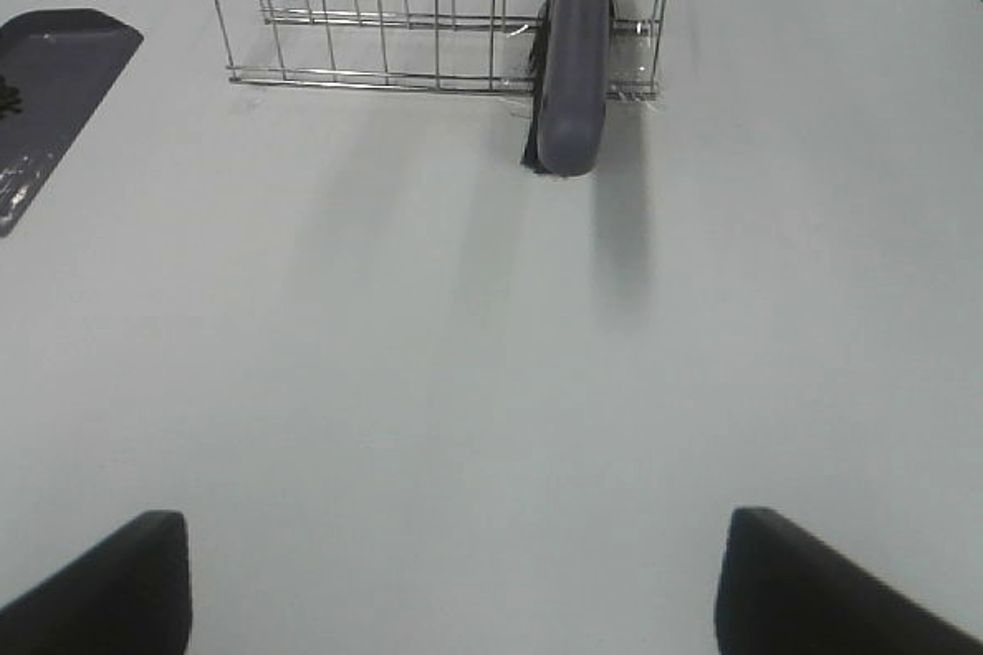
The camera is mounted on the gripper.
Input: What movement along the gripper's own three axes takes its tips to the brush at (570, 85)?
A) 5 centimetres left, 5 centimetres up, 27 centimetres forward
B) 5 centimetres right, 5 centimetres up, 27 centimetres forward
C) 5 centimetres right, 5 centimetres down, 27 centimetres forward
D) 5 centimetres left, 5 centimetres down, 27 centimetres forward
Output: B
